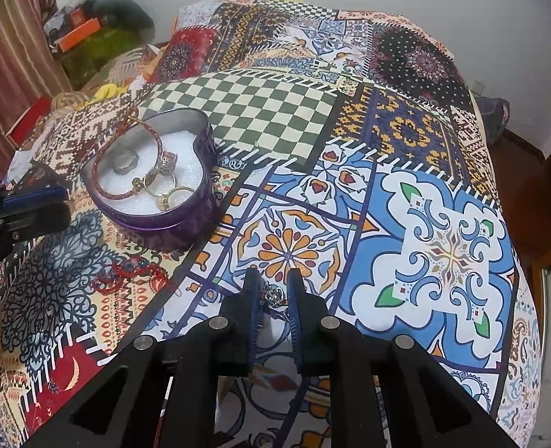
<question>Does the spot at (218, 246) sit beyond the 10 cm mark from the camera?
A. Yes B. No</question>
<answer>A</answer>
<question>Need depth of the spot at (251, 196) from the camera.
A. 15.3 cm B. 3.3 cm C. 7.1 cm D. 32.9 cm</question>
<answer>A</answer>
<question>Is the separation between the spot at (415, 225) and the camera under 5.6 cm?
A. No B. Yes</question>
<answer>A</answer>
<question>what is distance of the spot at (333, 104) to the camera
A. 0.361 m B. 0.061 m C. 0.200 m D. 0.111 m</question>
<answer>C</answer>
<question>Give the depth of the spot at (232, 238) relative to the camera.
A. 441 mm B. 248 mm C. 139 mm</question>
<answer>C</answer>
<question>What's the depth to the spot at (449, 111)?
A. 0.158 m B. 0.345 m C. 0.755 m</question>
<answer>B</answer>
